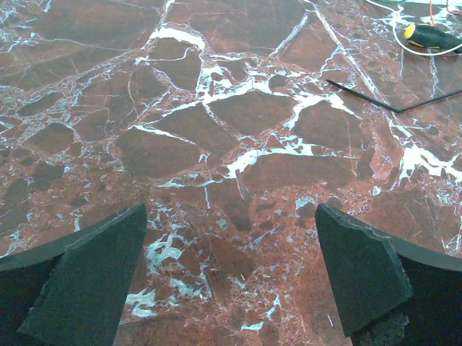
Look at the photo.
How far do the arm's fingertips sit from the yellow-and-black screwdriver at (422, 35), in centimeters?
~37.5 cm
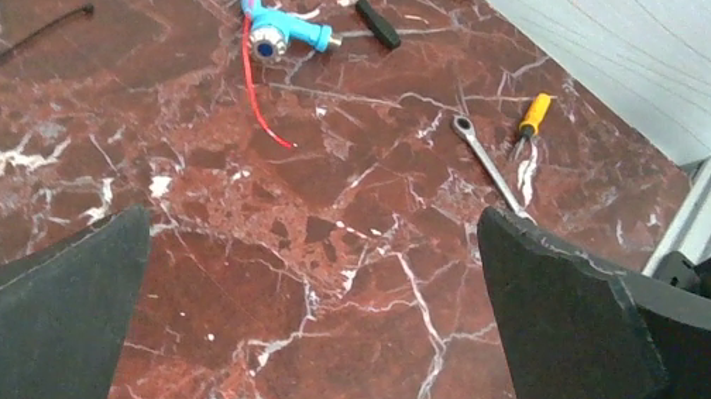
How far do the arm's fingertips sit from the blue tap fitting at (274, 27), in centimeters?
~39.2 cm
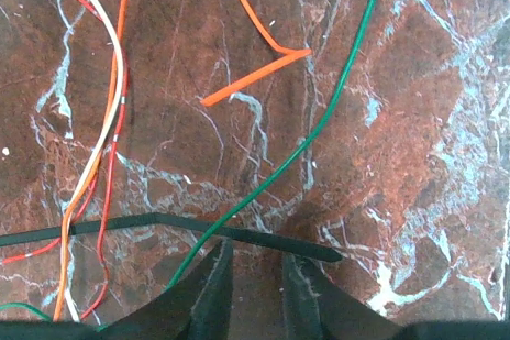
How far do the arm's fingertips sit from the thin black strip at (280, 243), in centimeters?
~1.6 cm
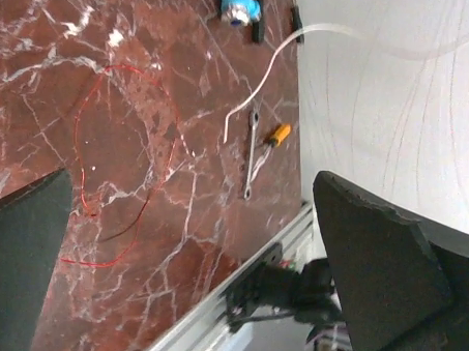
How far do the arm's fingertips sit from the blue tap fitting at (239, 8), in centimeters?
~42.0 cm
